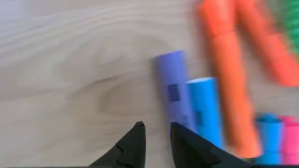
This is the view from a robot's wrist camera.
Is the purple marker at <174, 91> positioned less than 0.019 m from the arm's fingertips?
no

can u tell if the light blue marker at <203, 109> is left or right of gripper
Should be right.

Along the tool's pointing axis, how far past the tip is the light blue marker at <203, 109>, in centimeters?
That'd be 1.4 cm.

